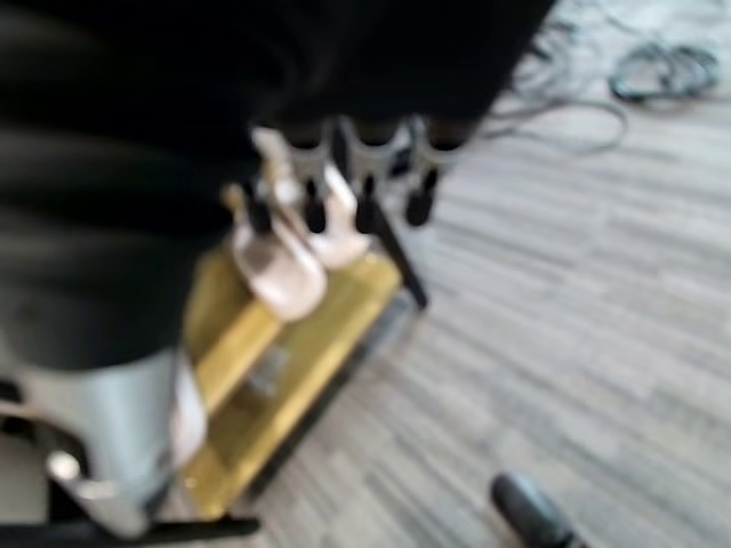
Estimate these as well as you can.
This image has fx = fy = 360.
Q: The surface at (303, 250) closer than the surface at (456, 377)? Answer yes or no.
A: yes
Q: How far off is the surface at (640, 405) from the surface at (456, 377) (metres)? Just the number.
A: 0.236
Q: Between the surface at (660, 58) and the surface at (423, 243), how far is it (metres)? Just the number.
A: 0.597
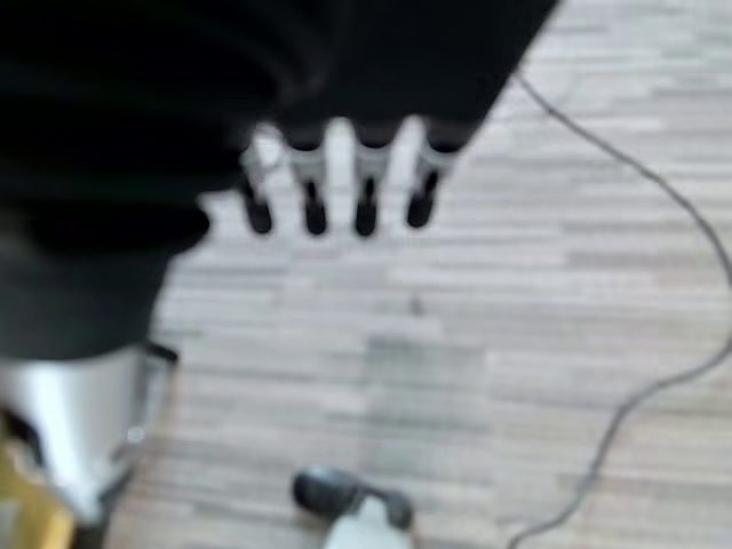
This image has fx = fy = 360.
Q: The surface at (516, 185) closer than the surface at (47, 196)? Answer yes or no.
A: no
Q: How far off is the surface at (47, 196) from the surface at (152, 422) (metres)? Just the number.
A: 0.585
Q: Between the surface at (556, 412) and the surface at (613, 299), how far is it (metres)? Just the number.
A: 0.209
